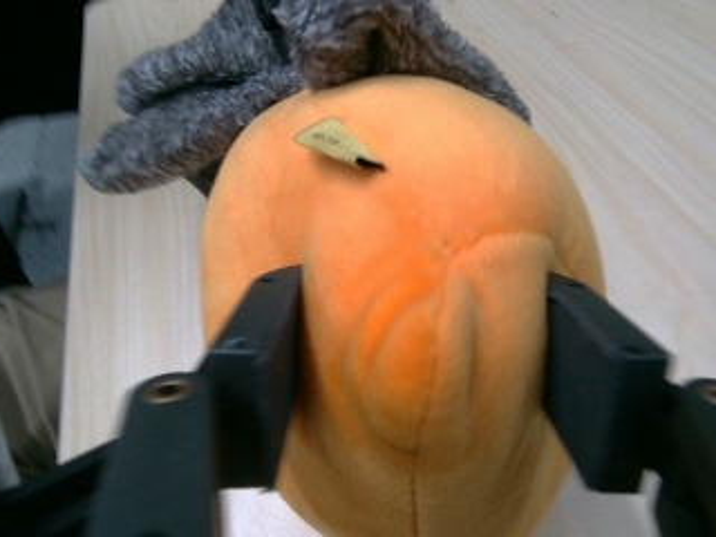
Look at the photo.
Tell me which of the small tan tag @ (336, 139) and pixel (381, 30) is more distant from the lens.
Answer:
pixel (381, 30)
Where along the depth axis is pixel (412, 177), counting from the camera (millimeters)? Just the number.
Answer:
88
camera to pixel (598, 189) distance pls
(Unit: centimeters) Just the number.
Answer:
24
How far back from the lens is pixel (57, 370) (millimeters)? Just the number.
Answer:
312
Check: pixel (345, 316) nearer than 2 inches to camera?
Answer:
no
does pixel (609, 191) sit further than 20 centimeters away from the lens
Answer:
yes
